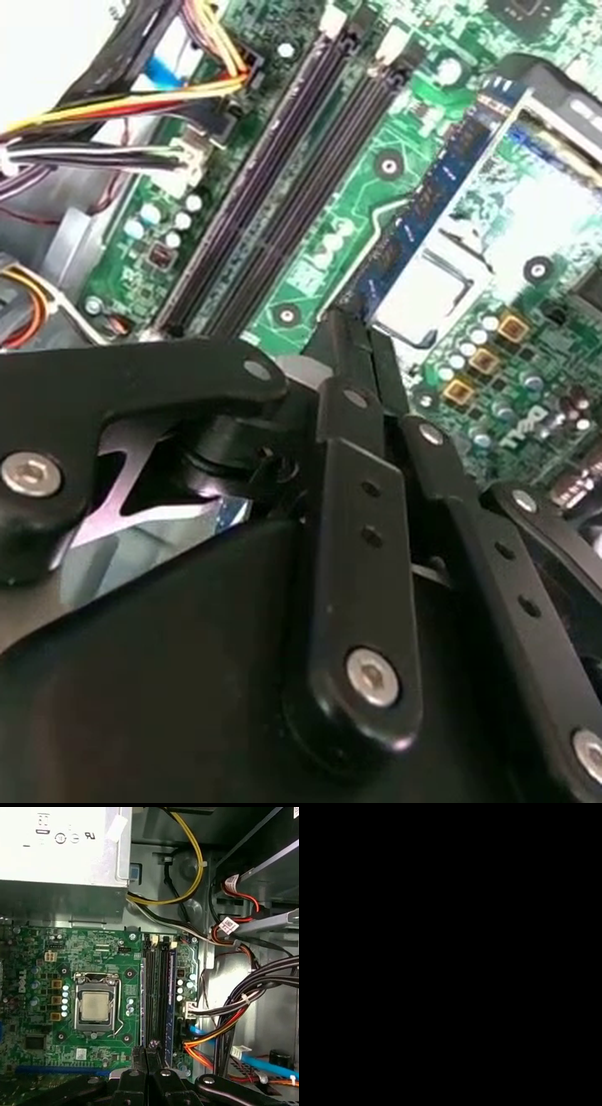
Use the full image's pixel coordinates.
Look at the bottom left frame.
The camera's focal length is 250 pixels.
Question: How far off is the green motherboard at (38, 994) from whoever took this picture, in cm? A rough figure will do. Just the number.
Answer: 27

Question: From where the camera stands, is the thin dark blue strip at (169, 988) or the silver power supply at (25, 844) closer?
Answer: silver power supply

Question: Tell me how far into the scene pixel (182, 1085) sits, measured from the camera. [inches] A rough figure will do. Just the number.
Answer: 4

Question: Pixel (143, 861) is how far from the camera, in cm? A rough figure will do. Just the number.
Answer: 30

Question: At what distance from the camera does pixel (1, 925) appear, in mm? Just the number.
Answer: 264

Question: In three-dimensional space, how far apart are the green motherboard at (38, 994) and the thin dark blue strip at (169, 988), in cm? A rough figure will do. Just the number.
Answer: 15

